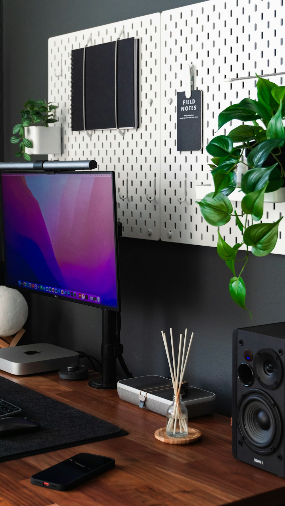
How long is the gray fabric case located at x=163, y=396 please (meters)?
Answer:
0.204 meters
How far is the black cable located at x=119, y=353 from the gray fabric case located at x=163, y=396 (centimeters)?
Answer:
23.9 centimeters
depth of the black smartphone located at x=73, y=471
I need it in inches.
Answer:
63.0 inches
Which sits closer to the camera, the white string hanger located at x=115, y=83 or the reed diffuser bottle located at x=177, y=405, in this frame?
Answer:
the reed diffuser bottle
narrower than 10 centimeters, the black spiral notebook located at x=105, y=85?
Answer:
no
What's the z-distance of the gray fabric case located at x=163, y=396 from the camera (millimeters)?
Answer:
1876 millimeters
